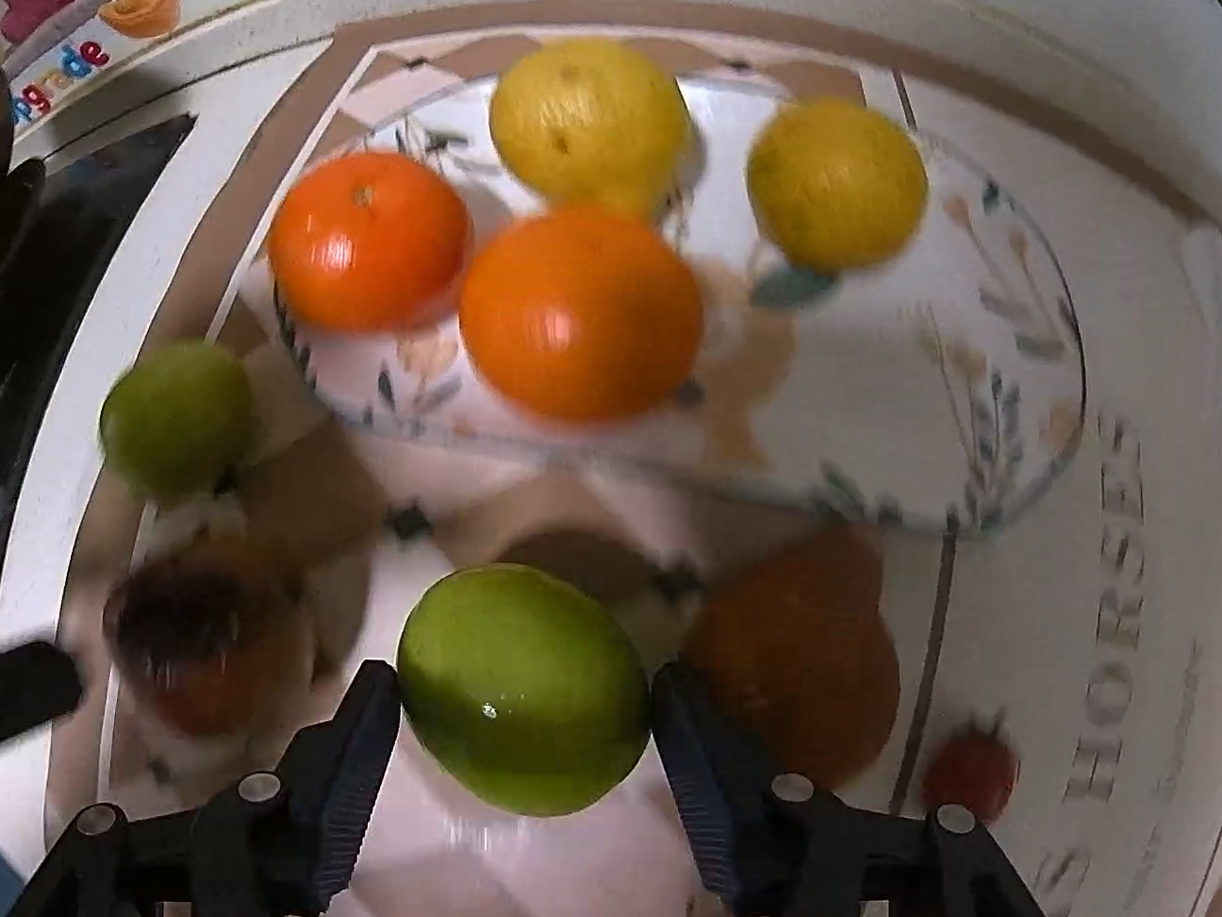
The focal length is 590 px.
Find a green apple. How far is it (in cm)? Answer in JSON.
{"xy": [524, 686], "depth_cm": 10.2}
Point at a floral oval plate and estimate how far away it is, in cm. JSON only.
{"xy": [916, 388], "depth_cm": 14.4}
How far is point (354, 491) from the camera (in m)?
0.185
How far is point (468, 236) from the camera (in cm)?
15.7
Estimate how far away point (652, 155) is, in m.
0.136
